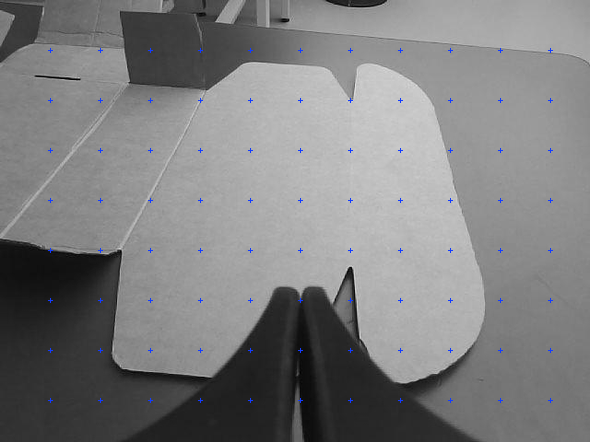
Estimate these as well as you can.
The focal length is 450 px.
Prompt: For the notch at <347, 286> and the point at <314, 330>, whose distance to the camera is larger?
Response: the notch at <347, 286>

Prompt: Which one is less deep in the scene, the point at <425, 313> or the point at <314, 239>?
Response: the point at <425, 313>

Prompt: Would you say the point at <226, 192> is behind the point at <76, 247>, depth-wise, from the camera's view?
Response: yes

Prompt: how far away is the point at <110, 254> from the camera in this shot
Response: about 35.1 cm

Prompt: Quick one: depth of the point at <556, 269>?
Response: about 36.1 cm

